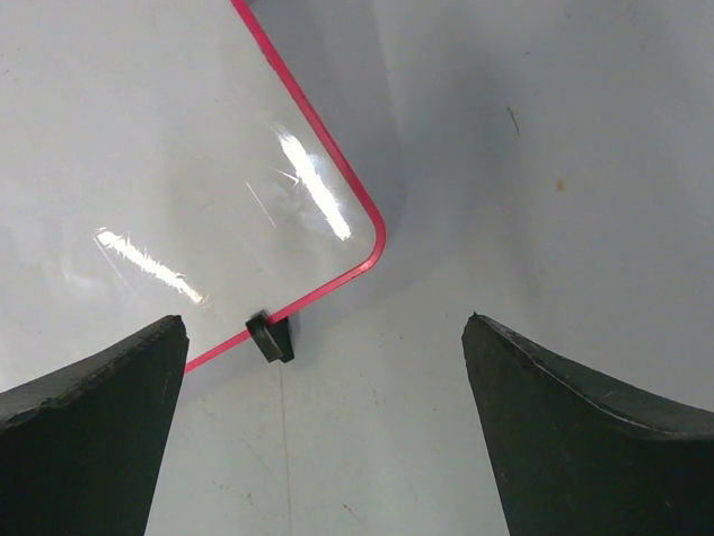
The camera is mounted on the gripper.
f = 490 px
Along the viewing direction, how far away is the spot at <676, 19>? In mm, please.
287 millimetres

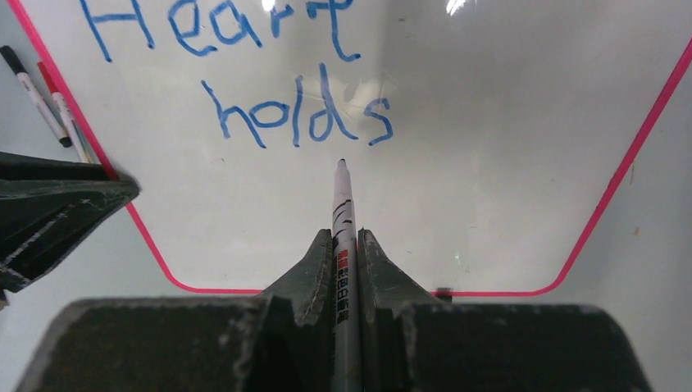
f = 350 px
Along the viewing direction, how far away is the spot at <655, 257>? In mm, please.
335 millimetres

